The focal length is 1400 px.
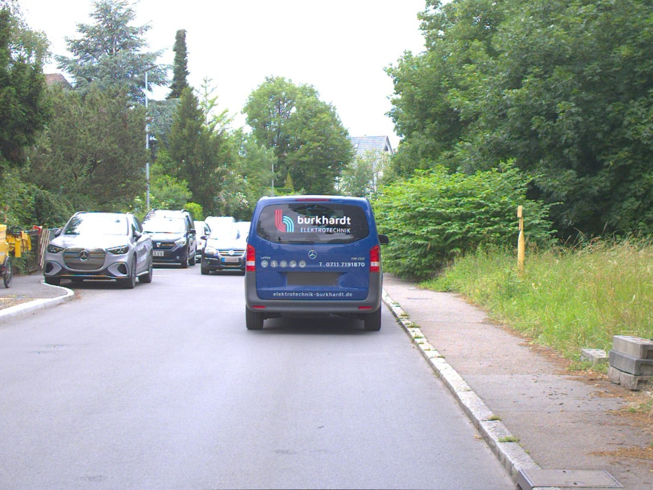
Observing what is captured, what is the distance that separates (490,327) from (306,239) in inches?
131

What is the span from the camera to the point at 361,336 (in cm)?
1860

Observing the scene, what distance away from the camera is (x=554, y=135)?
3381cm

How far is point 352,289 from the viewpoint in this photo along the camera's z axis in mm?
18048

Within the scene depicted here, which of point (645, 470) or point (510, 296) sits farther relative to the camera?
point (510, 296)

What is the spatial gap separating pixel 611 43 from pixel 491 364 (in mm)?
21819

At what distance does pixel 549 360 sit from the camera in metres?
14.9

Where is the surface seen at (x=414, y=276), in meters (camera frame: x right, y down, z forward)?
(2.14, 0.75, 33.96)

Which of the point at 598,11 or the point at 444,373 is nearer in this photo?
the point at 444,373

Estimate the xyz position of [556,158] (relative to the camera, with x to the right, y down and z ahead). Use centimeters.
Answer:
(607, -226, 3694)

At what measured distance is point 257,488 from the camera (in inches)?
318

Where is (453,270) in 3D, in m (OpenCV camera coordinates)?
(2.84, 0.56, 31.31)

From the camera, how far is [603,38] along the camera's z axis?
33372 mm

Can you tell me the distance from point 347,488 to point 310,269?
990 cm

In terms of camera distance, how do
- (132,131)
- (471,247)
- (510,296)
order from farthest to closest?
1. (132,131)
2. (471,247)
3. (510,296)

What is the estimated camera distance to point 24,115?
98.5ft

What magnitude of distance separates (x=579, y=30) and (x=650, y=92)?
223 centimetres

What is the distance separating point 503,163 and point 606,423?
29688 millimetres

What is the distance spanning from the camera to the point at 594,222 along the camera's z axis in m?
37.7

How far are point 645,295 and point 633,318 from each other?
2840 millimetres

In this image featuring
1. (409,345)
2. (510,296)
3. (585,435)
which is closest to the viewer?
(585,435)

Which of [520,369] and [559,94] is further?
[559,94]

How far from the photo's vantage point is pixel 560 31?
34.5 metres
